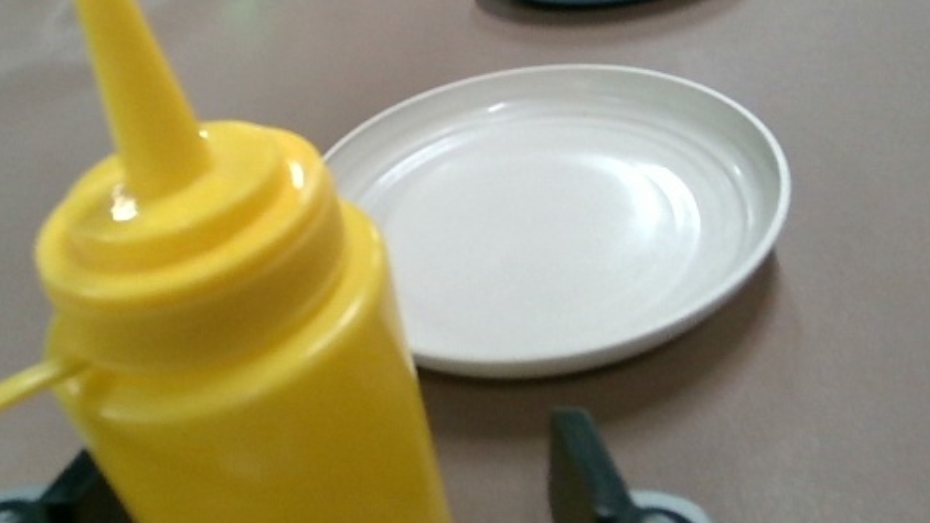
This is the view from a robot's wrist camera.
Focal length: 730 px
Question: side-to-side offset of the yellow bottle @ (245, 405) from fingertips
Answer: 0.007 m to the left

Question: side-to-side offset of the nozzle @ (153, 126) from fingertips
Answer: 0.019 m to the left

Question: Need the vertical delta between the gripper's pointing axis and the nozzle @ (153, 126) in end-effector coordinates.
Answer: 0.073 m up

